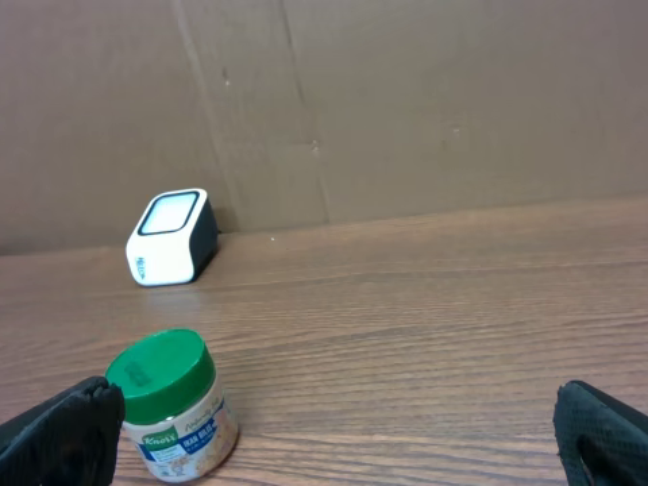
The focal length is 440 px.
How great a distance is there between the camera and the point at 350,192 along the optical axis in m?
0.636

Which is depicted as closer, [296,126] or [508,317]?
[508,317]

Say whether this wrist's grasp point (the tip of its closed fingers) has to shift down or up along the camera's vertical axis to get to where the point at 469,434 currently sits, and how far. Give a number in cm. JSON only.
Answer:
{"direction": "down", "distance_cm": 9.4}

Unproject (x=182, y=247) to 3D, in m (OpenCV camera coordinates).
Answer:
(-0.175, 0.006, 0.557)

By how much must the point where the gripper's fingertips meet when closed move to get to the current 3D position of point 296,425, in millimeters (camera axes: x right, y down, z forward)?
(-25, 102, 234)

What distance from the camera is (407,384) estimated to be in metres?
0.342

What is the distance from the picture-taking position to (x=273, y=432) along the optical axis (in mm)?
328

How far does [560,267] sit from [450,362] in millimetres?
178

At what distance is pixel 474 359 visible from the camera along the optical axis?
35.0cm

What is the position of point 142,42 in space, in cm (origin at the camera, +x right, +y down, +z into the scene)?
(-24.6, -27.3, 60.4)

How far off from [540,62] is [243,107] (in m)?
0.386

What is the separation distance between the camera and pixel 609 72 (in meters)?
0.495

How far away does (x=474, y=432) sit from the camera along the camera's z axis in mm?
290

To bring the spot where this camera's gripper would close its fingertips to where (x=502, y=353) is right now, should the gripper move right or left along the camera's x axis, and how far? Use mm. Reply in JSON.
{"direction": "right", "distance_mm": 141}

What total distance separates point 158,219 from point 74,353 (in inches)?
7.67

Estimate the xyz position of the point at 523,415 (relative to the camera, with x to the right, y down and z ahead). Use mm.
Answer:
(137, 118, 293)

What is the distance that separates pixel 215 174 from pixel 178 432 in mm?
457

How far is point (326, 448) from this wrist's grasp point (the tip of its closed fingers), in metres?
0.236

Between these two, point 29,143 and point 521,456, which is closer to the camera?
point 521,456

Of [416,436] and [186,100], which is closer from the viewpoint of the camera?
[416,436]

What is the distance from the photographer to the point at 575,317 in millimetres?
366

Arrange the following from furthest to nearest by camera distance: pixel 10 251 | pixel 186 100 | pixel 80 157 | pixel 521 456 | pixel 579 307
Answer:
pixel 10 251
pixel 80 157
pixel 186 100
pixel 579 307
pixel 521 456

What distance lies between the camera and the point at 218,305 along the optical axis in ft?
1.675

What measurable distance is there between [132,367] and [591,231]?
487 mm

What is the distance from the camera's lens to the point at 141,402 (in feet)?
0.882

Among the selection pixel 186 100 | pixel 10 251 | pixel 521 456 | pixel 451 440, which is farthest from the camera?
pixel 10 251

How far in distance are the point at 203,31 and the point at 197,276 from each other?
0.321 m
